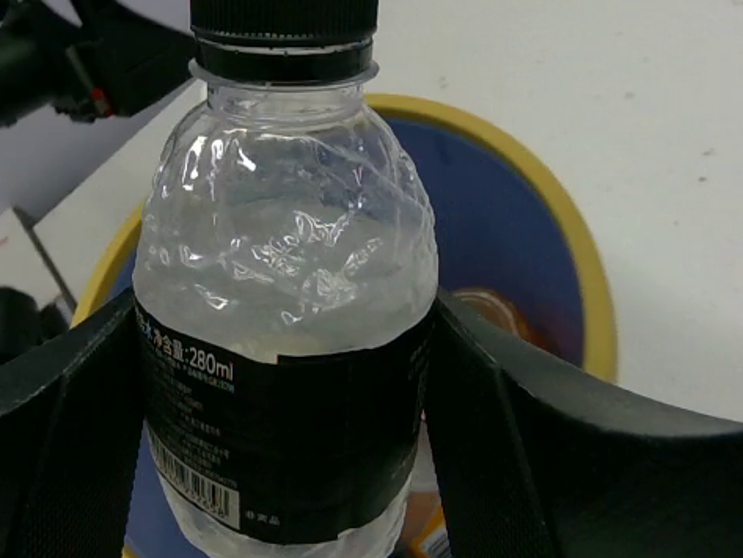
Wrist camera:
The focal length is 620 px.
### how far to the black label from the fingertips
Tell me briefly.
It's 5.3 cm.

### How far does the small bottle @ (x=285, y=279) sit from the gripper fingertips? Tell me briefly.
It's 5.0 cm.

